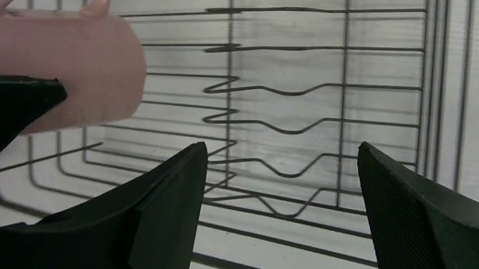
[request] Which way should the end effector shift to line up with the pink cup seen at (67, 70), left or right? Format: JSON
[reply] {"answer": "left"}
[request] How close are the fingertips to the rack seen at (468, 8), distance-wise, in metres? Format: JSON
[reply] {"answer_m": 0.210}
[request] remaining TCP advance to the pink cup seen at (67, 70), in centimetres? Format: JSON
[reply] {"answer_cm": 6.3}
